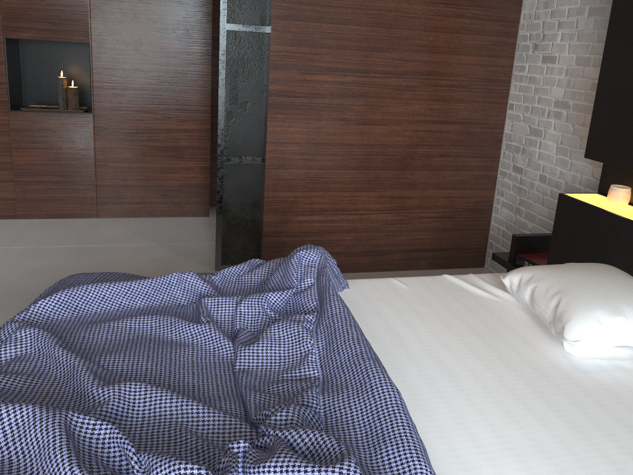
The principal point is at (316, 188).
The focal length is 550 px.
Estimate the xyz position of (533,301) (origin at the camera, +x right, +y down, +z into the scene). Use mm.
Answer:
(777, 404, 1959)

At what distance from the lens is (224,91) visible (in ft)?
10.1

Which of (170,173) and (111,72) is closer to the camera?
(111,72)

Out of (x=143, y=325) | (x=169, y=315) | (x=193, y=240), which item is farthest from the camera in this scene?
(x=193, y=240)

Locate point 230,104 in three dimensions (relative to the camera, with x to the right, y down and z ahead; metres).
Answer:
(-0.49, -0.48, 3.10)

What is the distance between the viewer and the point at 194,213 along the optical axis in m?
4.35

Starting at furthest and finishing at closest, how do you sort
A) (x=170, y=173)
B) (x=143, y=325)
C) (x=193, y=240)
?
(x=170, y=173) > (x=193, y=240) > (x=143, y=325)

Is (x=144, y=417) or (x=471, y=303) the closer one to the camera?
(x=144, y=417)

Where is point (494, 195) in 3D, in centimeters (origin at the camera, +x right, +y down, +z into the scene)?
(116, 5, 356)

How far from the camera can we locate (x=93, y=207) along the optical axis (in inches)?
164

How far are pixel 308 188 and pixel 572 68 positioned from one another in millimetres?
1573

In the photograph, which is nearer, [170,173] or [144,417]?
[144,417]

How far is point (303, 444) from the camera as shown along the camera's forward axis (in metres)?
1.01

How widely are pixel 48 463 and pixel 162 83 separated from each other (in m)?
3.43

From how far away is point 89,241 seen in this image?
3693 mm

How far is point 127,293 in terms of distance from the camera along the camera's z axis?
5.66ft

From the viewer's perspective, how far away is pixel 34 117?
3900 mm

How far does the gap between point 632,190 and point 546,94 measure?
853mm

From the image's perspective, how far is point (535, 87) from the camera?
316 centimetres

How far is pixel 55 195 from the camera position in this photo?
407 centimetres

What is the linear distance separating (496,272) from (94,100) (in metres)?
3.05

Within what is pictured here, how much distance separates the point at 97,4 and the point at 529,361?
355 cm

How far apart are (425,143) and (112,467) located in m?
2.69
